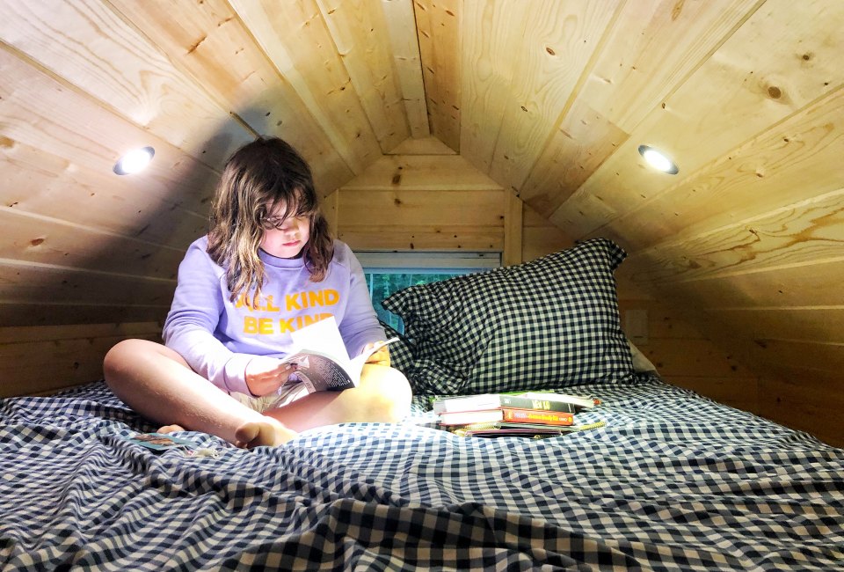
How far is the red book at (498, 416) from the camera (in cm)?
129.0
